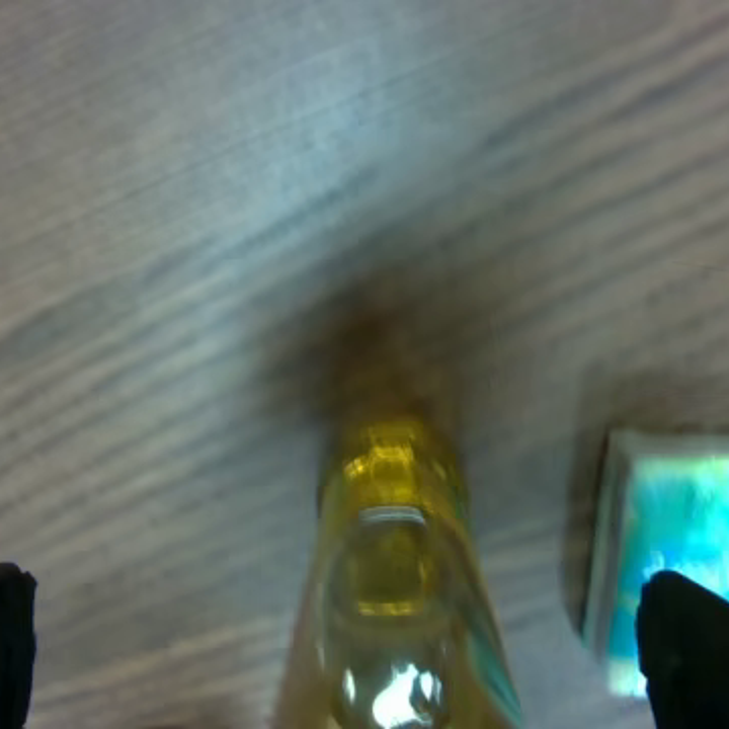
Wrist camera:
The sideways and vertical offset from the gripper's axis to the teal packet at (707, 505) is 9.6 centimeters right and 3.7 centimeters down.
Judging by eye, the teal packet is 17.6 centimeters from the camera.
